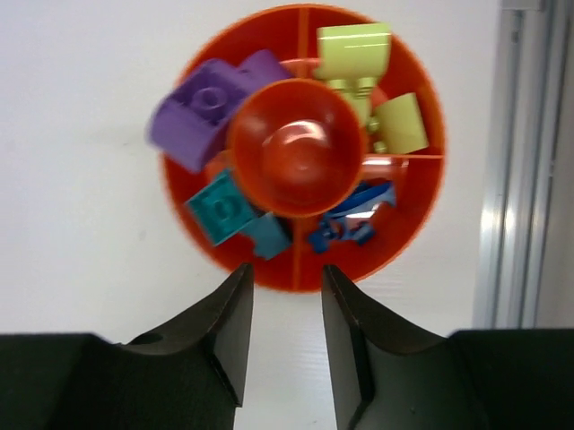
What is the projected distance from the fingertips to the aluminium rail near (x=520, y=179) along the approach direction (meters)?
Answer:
0.129
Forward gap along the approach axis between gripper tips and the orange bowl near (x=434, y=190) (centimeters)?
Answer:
4.9
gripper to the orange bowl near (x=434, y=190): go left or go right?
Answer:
right
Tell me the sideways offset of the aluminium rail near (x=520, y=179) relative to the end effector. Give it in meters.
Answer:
right 0.190
